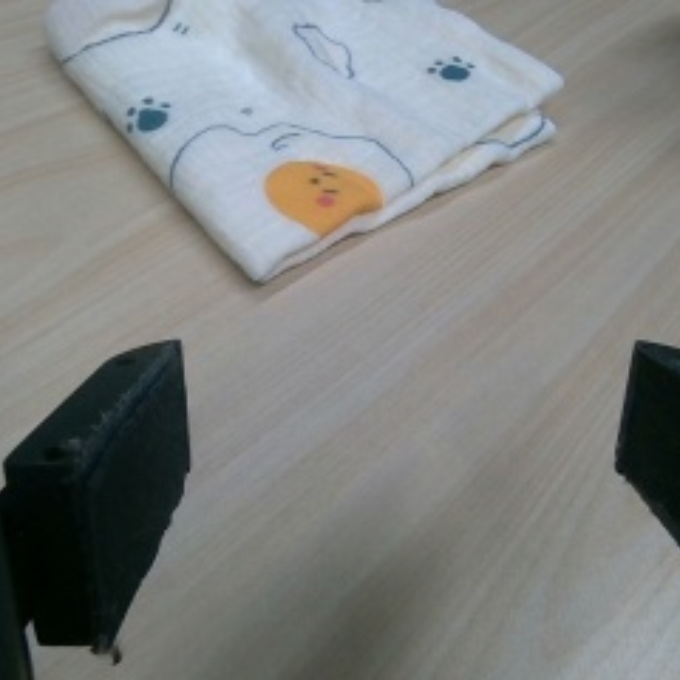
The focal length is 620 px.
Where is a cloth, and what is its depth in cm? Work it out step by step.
Position in the image: (307, 111)
Edges: (128, 140), (545, 140)
Apparent size = 545 − 128 = 417 px
Physical size ≈ 14.9 cm
Distance from the camera = focal length × physical size ÷ apparent size = 620 × 14.9 ÷ 417 = 22.2 cm
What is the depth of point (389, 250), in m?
0.193
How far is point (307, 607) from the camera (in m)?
0.129
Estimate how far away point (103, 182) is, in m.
0.195
